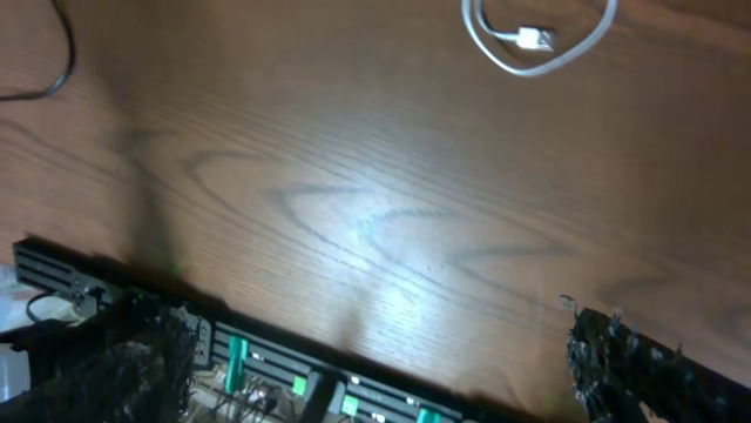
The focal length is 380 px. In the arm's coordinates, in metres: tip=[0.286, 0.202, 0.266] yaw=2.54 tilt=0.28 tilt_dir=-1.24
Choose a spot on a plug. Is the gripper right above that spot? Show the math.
Plug: pixel (535, 39)
Where the gripper would land: (440, 171)
Offset right in the picture ≈ 0.070 m
Offset up in the picture ≈ 0.110 m
Picture right, in the arm's axes = (cos(yaw), sin(yaw)) = (cos(2.54), sin(2.54)) = (-0.824, 0.566)
Picture up, in the arm's axes = (-sin(yaw), cos(yaw)) = (-0.566, -0.824)
Move = offset right · picture right + offset up · picture up = 0.070 · (-0.824, 0.566) + 0.110 · (-0.566, -0.824) = (-0.120, -0.051) m
Goal = tip + move = (0.286, 0.202) + (-0.120, -0.051) = (0.166, 0.151) m
Distance to move = √((-0.120)² + (-0.051)²) = 0.130 m
Lined up (within 0.02 m)? 0.130 ≥ 0.02, so no
